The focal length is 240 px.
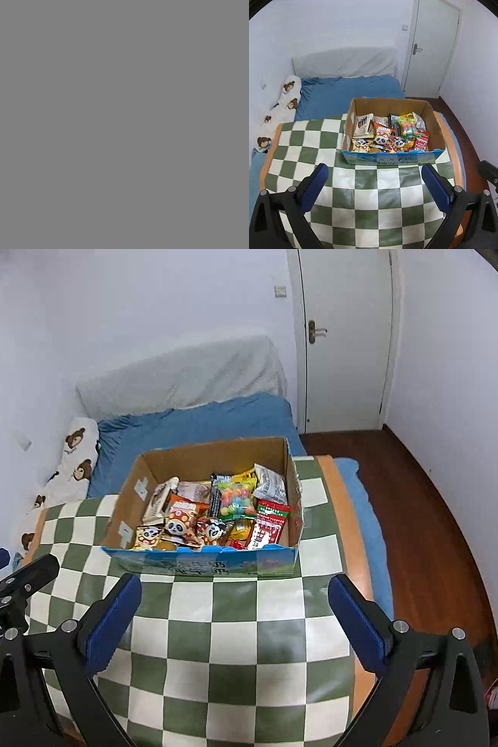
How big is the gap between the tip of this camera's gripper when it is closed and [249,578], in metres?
0.33

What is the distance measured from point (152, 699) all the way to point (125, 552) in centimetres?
30.1

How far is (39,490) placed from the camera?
1113 millimetres

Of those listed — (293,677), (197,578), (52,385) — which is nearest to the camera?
(293,677)

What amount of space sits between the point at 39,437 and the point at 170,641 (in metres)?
1.66

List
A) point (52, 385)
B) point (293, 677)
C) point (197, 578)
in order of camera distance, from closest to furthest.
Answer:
point (293, 677) → point (197, 578) → point (52, 385)

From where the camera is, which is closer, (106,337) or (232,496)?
(232,496)

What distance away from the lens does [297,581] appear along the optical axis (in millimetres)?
421

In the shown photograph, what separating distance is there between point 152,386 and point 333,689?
2.29m

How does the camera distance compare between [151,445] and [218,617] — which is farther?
[151,445]

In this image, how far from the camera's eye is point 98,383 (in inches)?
64.05

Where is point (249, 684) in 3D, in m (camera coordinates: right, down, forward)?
(0.007, 0.320, 0.317)

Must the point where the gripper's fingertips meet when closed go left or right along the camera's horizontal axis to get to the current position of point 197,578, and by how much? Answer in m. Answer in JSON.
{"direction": "left", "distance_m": 0.095}

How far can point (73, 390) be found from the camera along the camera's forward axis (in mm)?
1523

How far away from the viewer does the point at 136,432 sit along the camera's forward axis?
70.99 inches

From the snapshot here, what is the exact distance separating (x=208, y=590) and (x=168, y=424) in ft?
5.91

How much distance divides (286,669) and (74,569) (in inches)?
21.62

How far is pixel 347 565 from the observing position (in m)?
0.42

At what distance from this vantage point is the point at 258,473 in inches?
21.17

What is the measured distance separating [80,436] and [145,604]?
1.62 metres

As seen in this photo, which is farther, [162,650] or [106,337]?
[106,337]

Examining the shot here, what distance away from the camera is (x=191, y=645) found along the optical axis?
0.37m

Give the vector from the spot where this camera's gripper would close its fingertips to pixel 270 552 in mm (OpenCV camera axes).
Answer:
(41, 41, 229)

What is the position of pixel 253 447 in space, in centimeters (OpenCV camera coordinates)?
(1.0, -11.6, 54.1)

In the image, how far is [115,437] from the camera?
1723 millimetres

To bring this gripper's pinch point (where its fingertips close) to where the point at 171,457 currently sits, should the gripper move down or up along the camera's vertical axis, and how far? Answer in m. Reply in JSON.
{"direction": "up", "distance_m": 0.145}

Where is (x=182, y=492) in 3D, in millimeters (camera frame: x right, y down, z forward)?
(-157, -14, 550)
